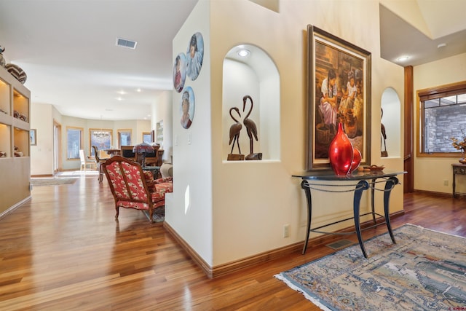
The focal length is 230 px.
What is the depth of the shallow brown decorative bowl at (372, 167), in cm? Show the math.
Endpoints: (362, 167), (384, 167)
True size ≈ 25.7 cm
Size in pixels = 384 − 362 = 22 px
Depth = focal length × true size / size in pixels = 230 × 25.7 / 22 = 268.7 cm
